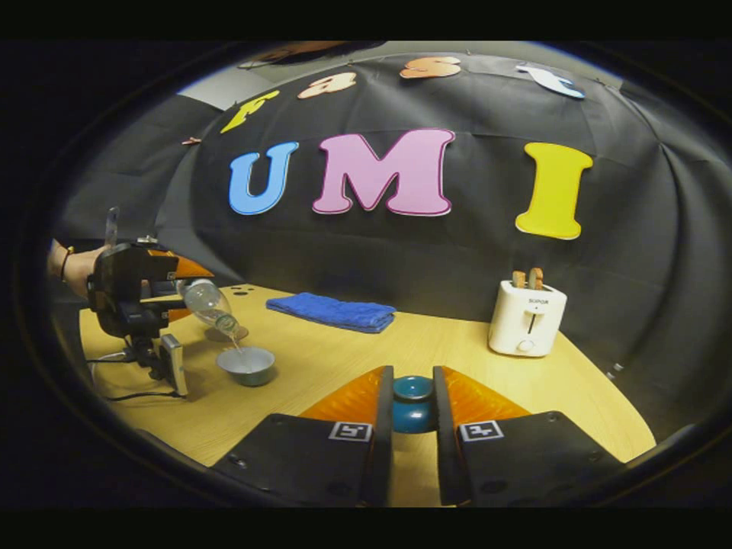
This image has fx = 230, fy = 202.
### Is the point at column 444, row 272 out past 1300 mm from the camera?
no

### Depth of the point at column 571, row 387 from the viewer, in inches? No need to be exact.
8 in

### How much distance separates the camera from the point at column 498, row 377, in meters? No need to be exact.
0.28 m

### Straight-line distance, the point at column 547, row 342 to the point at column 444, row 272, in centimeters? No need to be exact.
32 cm

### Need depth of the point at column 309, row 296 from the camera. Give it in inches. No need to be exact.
28 in

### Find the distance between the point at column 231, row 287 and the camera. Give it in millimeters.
839 mm

